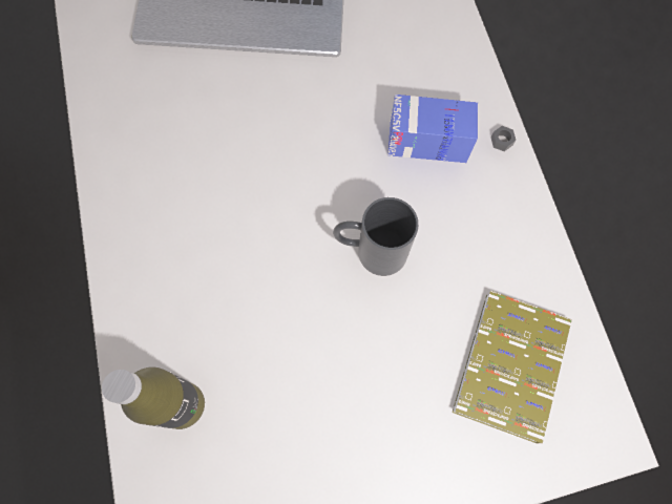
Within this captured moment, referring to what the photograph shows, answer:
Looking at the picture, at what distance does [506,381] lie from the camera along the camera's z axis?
74.5 cm

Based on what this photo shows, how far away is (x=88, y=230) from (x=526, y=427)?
654mm

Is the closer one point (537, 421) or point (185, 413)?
point (185, 413)

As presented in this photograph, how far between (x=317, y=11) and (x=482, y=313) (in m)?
0.558

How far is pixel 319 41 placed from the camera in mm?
932

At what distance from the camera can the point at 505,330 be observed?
76.8cm

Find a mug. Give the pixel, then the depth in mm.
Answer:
(385,231), 834 mm

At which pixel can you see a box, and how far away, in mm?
(433,128), 810 mm

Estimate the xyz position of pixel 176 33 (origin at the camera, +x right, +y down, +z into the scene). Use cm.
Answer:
(-25.1, -34.8, 93.4)

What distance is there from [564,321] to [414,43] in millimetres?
507

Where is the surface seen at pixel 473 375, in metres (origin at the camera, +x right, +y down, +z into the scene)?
(0.180, 0.162, 0.748)

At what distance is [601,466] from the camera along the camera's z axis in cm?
73.3

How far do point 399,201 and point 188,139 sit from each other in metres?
0.355

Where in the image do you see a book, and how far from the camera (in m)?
(512, 368), 0.751 m

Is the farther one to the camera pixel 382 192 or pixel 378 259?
pixel 382 192

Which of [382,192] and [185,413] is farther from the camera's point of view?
[382,192]

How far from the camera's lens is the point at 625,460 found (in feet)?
2.412

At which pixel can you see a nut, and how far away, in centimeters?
(505, 133), 88.4 centimeters

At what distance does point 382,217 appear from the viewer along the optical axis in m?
0.790

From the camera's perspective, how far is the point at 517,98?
193.0 cm

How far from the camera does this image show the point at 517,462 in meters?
0.735
